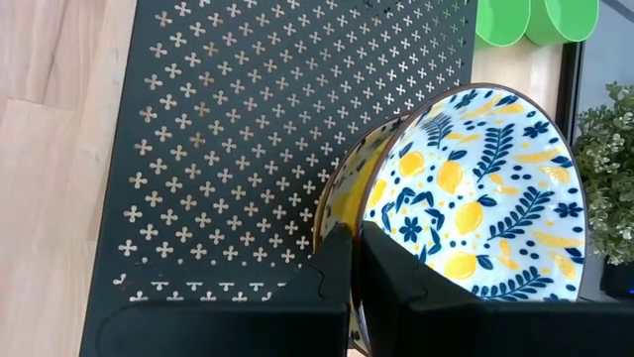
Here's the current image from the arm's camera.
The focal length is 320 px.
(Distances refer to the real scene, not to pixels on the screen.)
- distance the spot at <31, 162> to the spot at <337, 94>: 225 millimeters
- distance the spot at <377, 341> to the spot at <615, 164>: 365 millimeters
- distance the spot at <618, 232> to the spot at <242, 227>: 370 millimeters
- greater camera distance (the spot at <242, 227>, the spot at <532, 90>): the spot at <532, 90>
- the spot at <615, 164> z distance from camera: 310 millimeters
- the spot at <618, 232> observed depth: 317 millimeters
